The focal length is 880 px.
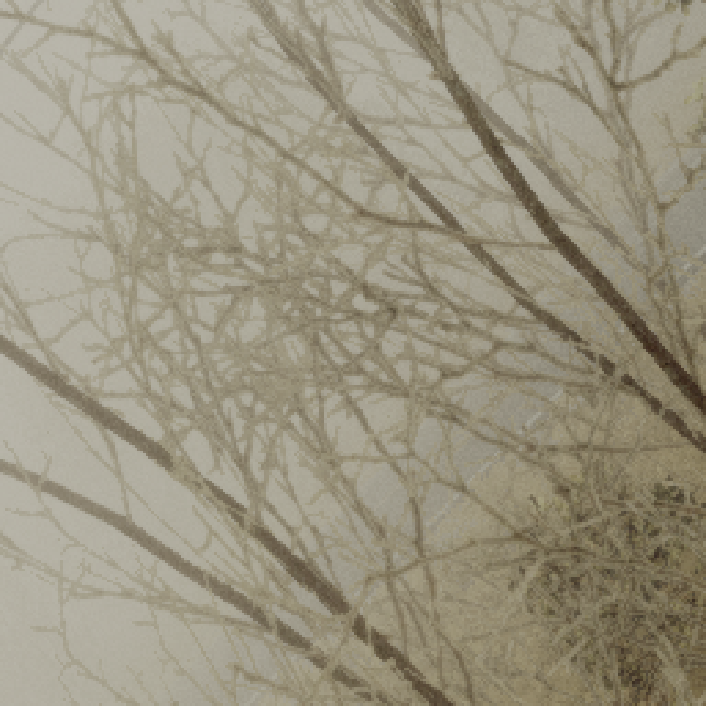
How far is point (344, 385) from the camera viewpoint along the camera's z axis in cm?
539

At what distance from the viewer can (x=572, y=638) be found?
7541mm

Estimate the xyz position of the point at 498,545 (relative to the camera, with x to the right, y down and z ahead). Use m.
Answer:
(0.68, 0.82, 4.25)

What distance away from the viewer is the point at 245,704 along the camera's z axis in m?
21.2

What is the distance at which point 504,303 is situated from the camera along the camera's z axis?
1140 inches

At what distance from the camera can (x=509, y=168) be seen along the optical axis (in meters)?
4.14

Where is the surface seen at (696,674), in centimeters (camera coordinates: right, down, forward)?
(316, 279, 865)

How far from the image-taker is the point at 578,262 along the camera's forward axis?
14.4 ft

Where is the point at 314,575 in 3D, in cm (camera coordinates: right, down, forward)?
(-21, 124, 566)

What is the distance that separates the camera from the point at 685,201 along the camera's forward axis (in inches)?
729

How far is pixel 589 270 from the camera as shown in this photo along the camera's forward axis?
441 cm

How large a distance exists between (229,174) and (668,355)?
33.9 metres
